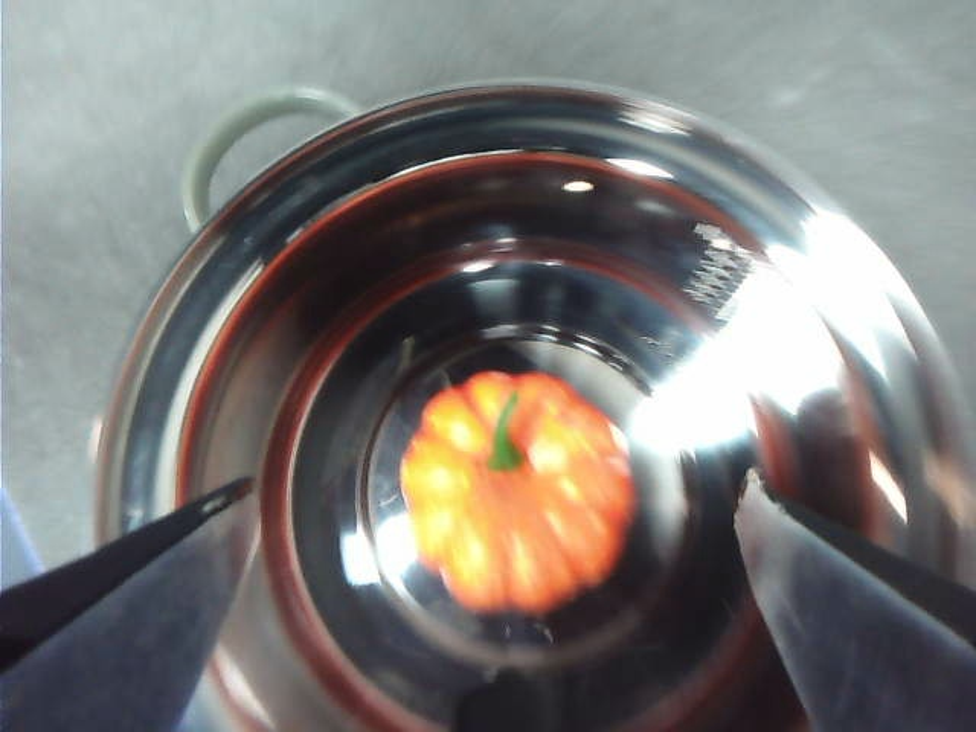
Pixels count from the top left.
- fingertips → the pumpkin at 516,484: 8.2 centimetres
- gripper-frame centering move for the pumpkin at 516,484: right: 0.5 centimetres; down: 4.0 centimetres
